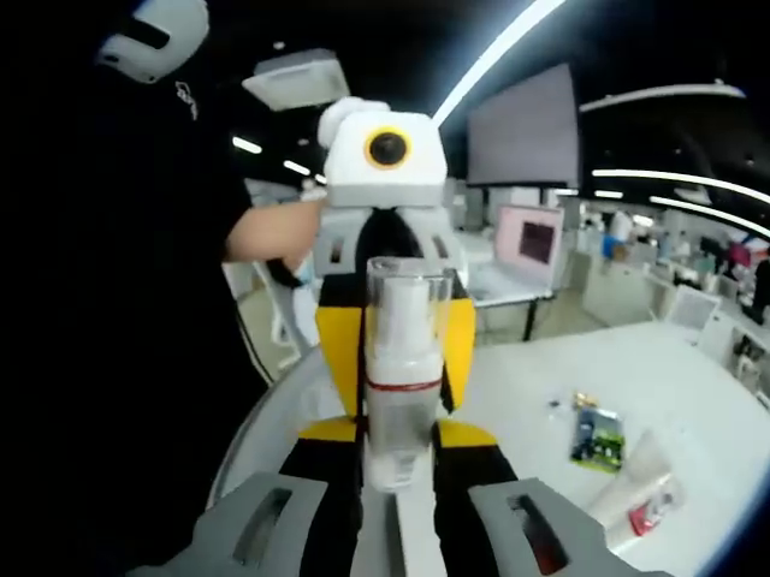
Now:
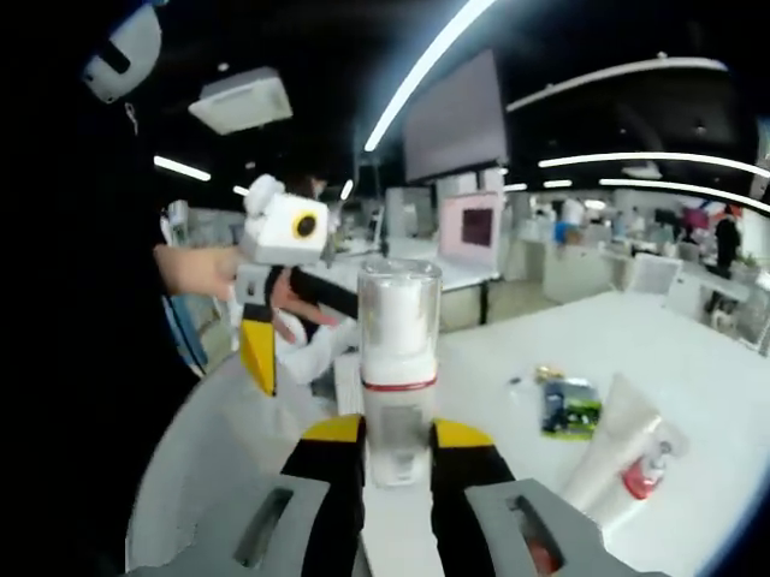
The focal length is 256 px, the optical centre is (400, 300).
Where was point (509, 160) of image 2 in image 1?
[579, 185]
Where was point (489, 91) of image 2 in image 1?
[560, 111]
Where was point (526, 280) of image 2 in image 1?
[568, 289]
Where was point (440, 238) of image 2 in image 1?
[496, 243]
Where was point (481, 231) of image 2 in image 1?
[540, 247]
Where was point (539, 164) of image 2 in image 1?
[592, 172]
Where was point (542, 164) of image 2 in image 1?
[595, 172]
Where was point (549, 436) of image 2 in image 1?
[576, 463]
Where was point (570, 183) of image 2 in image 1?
[621, 195]
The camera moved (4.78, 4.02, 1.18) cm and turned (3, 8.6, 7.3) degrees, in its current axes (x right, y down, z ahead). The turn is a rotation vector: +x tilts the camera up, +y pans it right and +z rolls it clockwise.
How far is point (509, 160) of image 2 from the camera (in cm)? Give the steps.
Match in image 1: (579, 185)
Lens distortion: too large to triangulate
Estimated depth ≈ 46.3 cm
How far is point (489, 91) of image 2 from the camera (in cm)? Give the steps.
Match in image 1: (560, 111)
Lens distortion: too large to triangulate
Estimated depth ≈ 44.1 cm
